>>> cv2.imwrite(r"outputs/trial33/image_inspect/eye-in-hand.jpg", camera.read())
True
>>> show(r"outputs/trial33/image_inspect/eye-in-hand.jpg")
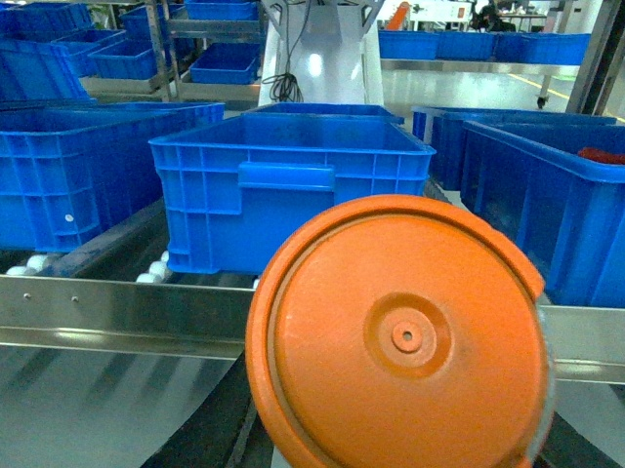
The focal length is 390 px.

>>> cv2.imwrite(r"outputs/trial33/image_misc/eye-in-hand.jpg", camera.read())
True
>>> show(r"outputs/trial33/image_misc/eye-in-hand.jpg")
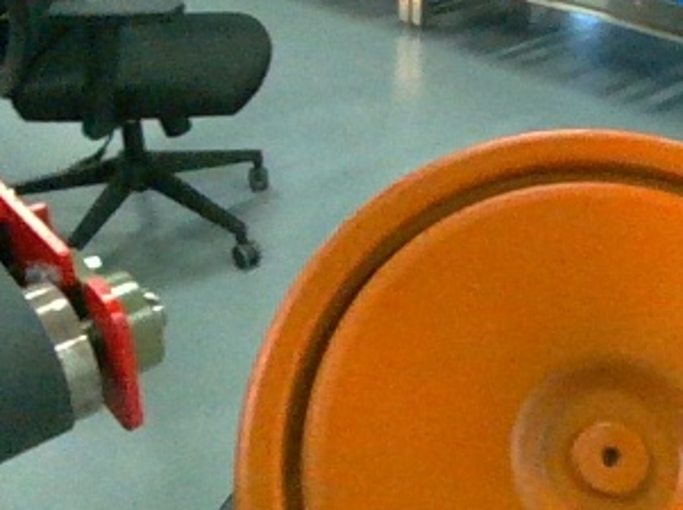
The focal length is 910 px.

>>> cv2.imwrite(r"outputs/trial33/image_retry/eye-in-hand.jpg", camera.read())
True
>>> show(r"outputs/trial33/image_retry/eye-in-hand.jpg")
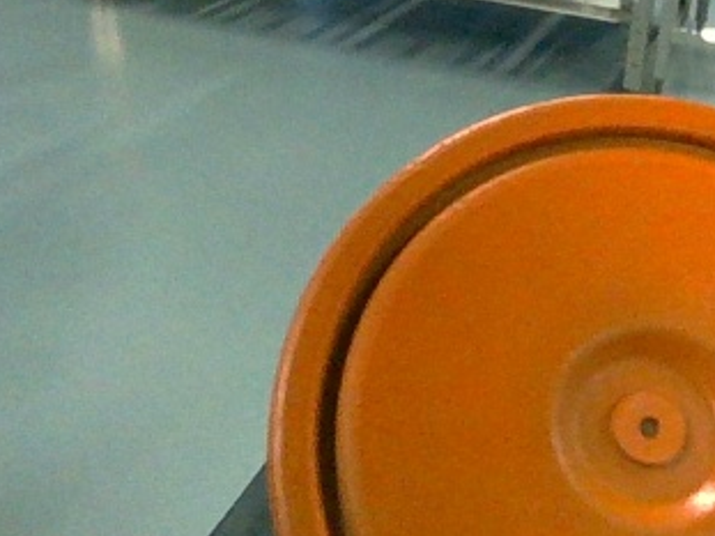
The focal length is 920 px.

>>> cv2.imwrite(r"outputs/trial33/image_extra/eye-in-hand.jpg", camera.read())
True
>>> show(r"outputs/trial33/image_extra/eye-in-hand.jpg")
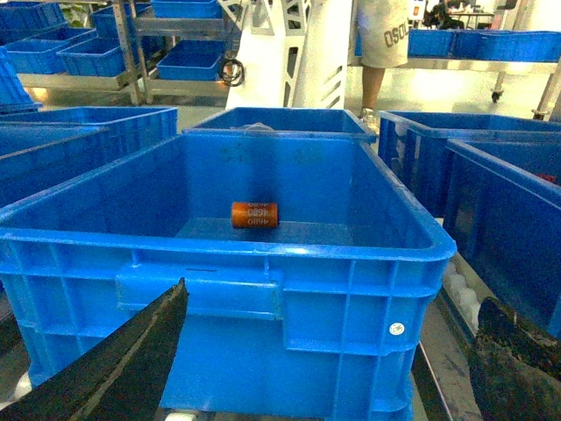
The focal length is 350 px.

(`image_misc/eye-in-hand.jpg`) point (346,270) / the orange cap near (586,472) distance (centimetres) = 2.3
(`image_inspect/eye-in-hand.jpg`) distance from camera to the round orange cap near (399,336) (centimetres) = 6.4
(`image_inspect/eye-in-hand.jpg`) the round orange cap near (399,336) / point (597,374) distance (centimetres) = 51.2
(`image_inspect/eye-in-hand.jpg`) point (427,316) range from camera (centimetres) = 6.4
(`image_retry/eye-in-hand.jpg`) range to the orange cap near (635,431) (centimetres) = 6.6
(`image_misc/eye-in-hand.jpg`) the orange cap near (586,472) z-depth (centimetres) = 6.6
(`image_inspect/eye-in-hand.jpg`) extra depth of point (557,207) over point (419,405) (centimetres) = 37.8
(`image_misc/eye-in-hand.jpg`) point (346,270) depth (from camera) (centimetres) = 6.6
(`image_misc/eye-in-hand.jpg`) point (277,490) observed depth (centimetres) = 6.7
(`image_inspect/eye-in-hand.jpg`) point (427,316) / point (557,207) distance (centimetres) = 45.8
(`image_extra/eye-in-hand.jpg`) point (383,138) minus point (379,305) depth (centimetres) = 71.1
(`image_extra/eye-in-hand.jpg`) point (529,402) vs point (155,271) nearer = point (529,402)
